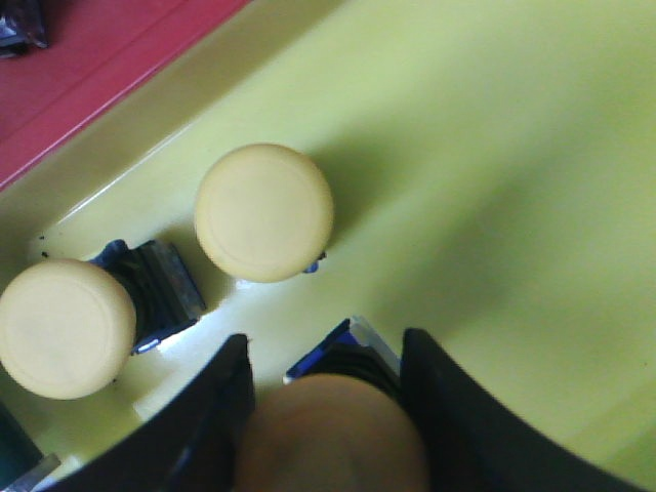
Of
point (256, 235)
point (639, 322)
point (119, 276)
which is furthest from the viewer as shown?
point (639, 322)

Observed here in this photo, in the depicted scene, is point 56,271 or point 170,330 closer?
point 56,271

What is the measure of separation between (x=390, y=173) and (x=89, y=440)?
15.6cm

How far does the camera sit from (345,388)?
0.10 m

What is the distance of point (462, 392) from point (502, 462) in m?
0.02

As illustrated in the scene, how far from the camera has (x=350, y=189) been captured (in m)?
0.21

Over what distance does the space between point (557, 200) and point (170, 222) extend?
160 mm

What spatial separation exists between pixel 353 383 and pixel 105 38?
187 mm

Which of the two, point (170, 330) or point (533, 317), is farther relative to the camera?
point (533, 317)

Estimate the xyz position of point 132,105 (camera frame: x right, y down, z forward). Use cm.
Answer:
(-7.1, -4.8, 18.9)

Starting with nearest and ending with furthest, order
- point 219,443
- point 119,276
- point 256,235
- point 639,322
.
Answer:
point 219,443 → point 256,235 → point 119,276 → point 639,322

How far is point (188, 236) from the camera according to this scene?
21.3 cm

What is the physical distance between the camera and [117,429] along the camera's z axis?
0.672ft

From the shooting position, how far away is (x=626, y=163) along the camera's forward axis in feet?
0.68

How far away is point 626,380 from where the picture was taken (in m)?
0.21

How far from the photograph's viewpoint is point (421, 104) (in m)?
0.21

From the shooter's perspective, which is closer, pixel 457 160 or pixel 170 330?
pixel 170 330

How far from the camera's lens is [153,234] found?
0.21m

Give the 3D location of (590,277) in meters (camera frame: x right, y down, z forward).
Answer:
(0.109, 0.018, 0.208)

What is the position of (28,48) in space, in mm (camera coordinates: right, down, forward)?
(-124, -78, 214)

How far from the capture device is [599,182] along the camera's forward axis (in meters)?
0.21

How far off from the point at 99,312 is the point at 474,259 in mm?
143

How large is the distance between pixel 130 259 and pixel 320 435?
0.11 metres
